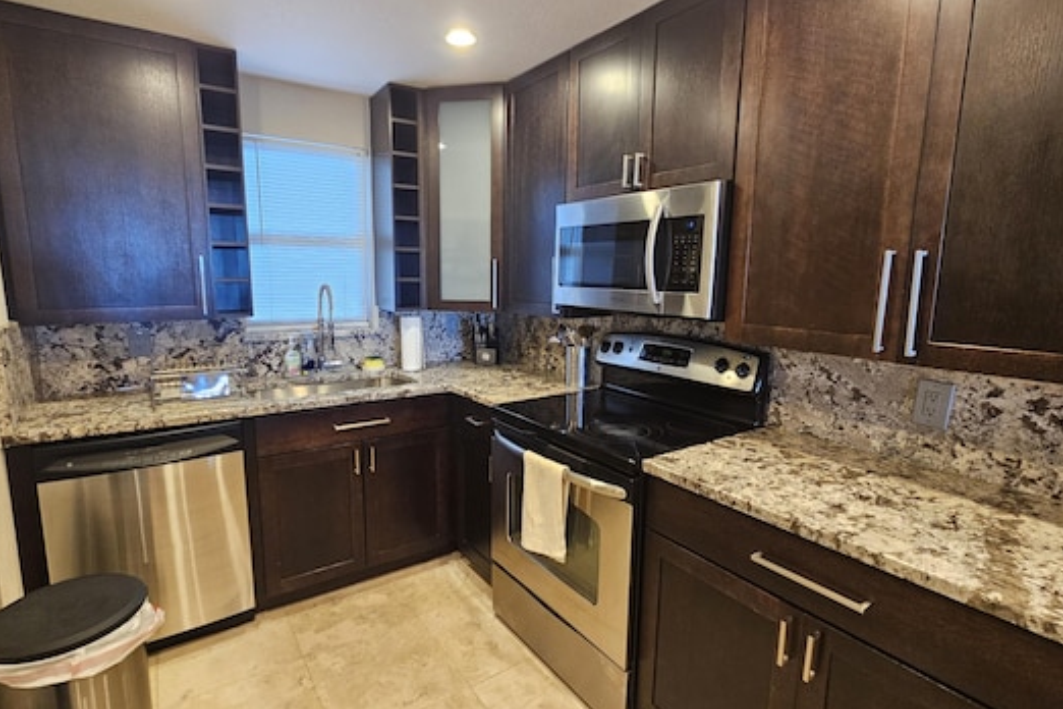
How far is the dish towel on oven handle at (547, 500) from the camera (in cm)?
188.4
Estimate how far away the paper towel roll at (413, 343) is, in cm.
303.9
